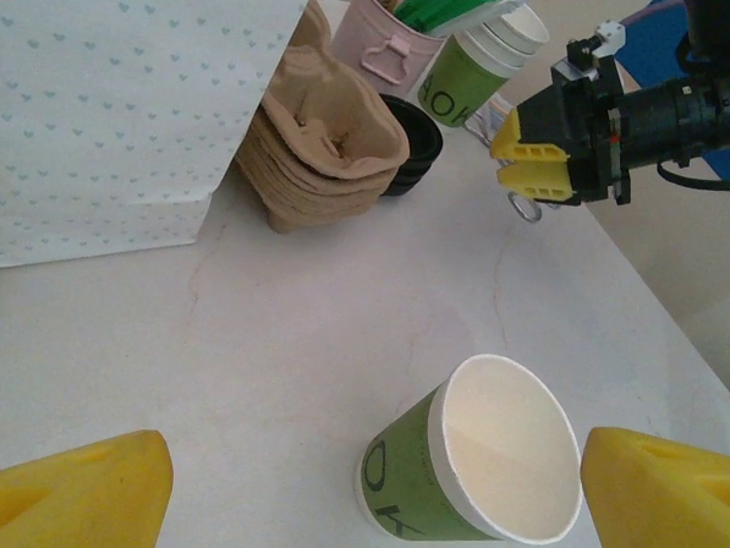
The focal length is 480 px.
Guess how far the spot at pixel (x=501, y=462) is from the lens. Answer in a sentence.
Looking through the camera, the spot at pixel (x=501, y=462) is about 245 mm away.
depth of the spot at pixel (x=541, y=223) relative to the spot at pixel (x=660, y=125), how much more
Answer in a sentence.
From the camera, the spot at pixel (x=541, y=223) is more distant than the spot at pixel (x=660, y=125) by 240 mm.
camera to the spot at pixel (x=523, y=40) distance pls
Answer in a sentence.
The camera sees the spot at pixel (x=523, y=40) at a depth of 461 mm.
